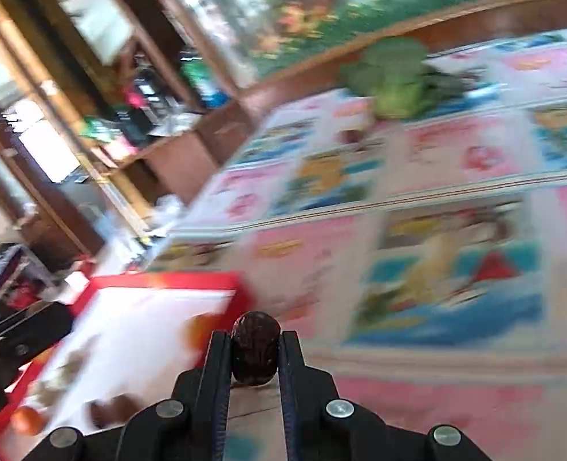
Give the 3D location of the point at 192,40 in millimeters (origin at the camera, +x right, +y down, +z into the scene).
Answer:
(-371, -820, 1325)

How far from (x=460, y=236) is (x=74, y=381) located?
1.260 ft

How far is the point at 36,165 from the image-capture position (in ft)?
9.644

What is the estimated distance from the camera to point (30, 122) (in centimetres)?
405.0

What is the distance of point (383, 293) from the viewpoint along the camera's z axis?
22.9 centimetres

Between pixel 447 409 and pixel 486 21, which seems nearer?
pixel 447 409

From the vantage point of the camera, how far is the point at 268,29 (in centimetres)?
126.3

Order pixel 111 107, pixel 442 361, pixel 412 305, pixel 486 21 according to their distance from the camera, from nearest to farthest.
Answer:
pixel 442 361, pixel 412 305, pixel 486 21, pixel 111 107

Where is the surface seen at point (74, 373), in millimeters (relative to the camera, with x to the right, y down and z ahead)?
(-216, 148, 300)

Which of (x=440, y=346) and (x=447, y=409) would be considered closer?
(x=447, y=409)

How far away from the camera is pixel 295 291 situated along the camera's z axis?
0.902ft

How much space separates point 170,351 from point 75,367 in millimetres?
129

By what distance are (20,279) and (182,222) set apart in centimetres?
398.6

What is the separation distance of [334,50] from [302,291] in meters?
1.164

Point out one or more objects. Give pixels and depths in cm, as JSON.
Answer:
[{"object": "dark red wrinkled fruit", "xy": [254, 347], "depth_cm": 11.2}]

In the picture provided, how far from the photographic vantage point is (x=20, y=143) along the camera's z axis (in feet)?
9.173

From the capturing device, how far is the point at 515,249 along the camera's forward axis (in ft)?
0.631

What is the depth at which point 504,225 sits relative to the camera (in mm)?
211
